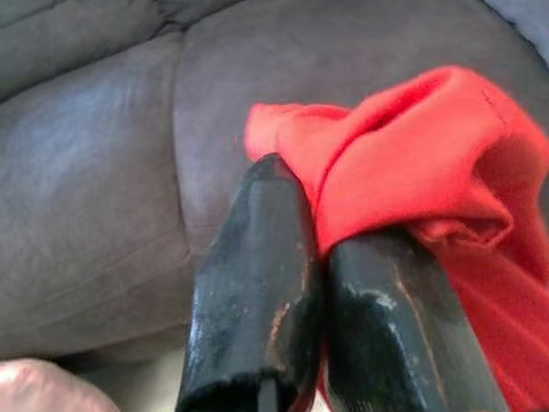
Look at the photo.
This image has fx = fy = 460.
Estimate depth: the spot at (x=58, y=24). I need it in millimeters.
844 mm
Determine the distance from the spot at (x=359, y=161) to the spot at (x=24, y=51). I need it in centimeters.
98.3 cm
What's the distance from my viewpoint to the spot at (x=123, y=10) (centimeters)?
84.0 cm
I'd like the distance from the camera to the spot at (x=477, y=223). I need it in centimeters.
6.6 cm
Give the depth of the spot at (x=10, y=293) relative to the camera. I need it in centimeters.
60.5 cm
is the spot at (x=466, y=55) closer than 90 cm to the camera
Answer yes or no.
yes
